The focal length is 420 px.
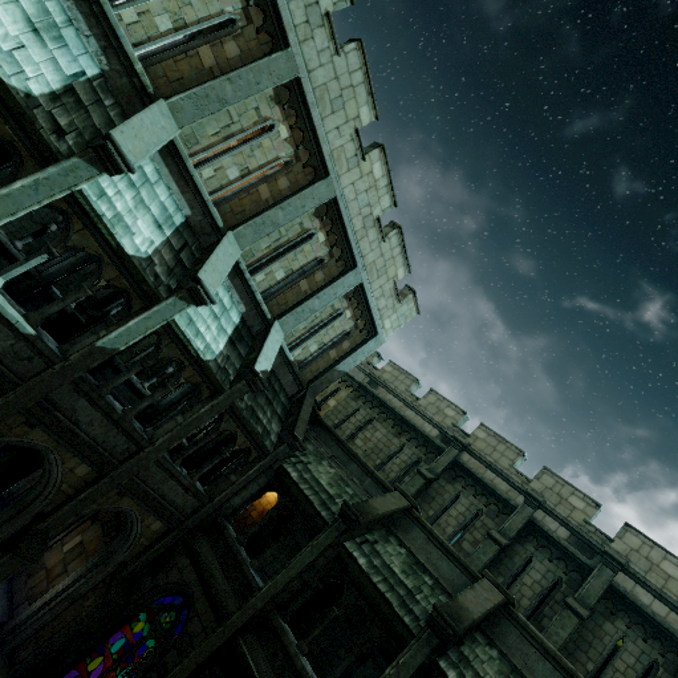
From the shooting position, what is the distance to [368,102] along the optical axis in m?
12.1

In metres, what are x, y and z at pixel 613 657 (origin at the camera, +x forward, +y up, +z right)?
(11.71, -9.06, 7.83)

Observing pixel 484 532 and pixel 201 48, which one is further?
pixel 484 532

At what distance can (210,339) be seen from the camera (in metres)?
11.3

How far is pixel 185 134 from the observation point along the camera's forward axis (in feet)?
32.9

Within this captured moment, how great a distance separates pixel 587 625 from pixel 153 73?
1845 cm

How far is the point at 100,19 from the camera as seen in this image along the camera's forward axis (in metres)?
8.28

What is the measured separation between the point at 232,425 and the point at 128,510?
3.52 meters

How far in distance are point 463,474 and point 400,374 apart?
610cm

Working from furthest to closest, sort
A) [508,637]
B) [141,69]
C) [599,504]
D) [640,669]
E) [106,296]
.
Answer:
[106,296] → [599,504] → [640,669] → [508,637] → [141,69]

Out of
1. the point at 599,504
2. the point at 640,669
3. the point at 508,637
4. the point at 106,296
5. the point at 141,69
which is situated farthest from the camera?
the point at 106,296

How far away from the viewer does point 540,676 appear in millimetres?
9543

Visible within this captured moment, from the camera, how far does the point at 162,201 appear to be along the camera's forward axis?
9931 mm

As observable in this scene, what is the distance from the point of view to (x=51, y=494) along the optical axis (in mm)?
10498

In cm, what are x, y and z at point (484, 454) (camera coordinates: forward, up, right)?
(1694, -469, 595)

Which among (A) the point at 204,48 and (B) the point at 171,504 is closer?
(A) the point at 204,48

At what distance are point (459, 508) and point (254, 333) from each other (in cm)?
1014

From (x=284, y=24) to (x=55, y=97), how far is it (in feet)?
17.6

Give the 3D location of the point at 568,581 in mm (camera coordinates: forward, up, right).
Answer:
(13261, -7781, 7377)

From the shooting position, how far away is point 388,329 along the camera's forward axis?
1673 centimetres

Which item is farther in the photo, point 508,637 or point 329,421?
point 329,421

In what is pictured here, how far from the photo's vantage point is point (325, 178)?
12272 mm

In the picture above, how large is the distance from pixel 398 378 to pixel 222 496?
35.0ft
